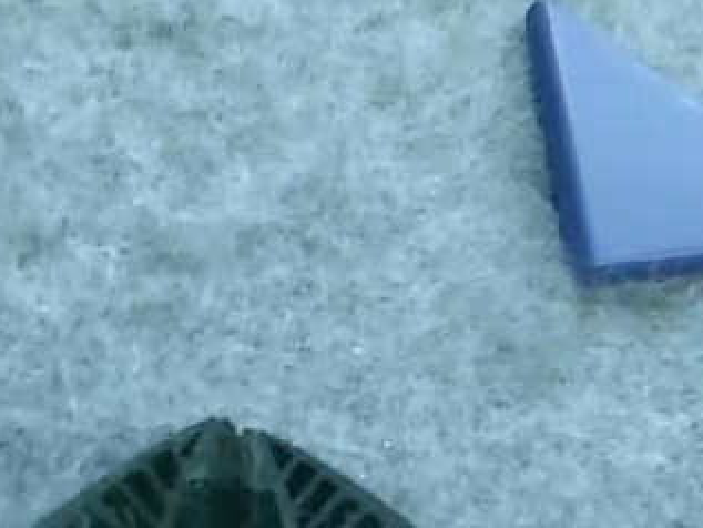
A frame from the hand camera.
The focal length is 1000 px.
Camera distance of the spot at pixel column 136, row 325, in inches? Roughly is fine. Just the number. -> 6
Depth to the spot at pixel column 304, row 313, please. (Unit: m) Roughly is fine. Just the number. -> 0.15
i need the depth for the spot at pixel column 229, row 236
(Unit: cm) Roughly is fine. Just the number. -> 15
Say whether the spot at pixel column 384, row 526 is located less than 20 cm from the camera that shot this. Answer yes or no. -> Yes
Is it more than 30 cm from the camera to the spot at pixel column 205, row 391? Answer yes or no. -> No
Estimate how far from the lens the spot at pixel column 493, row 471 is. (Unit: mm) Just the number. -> 150
